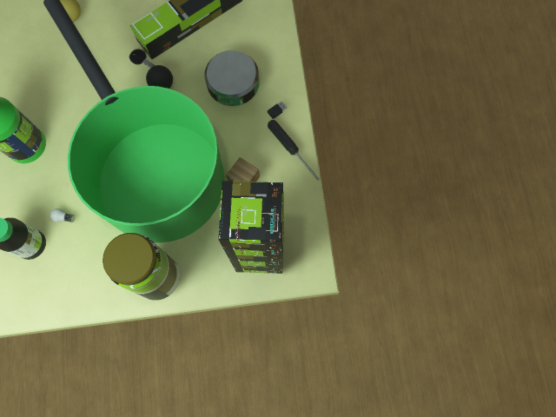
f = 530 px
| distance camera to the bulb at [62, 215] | 79.0 centimeters |
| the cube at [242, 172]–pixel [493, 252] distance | 95.9 centimeters |
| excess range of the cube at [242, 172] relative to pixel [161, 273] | 12.0 centimeters |
